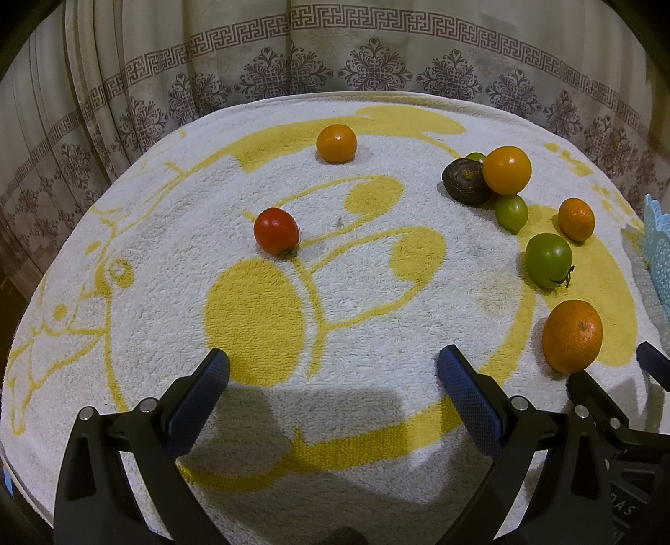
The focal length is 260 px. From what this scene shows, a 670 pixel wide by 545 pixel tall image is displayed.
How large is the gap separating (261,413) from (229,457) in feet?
0.09

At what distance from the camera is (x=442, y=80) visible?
357 mm

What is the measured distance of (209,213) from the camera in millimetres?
177

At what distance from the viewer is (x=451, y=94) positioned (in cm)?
38.2

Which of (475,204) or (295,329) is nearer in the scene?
(295,329)

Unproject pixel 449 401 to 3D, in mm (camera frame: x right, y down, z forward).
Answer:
(53, 56, 97)

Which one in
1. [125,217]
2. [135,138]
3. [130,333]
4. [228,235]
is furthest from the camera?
[135,138]

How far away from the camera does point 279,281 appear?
0.14m

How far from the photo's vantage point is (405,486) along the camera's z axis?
0.08m

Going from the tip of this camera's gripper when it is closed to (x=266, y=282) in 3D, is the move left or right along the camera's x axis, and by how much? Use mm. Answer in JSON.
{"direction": "left", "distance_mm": 36}

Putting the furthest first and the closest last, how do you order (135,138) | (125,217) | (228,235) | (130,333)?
(135,138) → (125,217) → (228,235) → (130,333)

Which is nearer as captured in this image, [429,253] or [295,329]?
[295,329]

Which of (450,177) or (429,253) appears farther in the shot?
(450,177)

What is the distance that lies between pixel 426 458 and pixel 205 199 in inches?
8.91

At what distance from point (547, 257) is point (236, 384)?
0.604 ft

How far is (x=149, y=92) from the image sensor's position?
0.28 m

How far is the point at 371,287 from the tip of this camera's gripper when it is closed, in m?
0.04

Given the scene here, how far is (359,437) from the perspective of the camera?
91mm

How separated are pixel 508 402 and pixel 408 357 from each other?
55 millimetres

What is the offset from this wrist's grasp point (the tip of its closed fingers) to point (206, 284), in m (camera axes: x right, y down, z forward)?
(-0.074, -0.030, 0.009)

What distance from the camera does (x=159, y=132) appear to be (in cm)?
35.0

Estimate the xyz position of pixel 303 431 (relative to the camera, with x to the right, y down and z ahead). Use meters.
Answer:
(-0.012, 0.065, 0.094)

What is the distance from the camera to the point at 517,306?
0.399 feet

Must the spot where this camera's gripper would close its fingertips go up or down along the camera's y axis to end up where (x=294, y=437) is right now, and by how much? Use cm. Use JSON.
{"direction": "down", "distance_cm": 3.3}

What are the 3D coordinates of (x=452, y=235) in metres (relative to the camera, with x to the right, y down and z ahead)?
(0.081, -0.027, 0.158)

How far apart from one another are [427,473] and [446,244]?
13.1cm

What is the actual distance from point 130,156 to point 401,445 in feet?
2.05
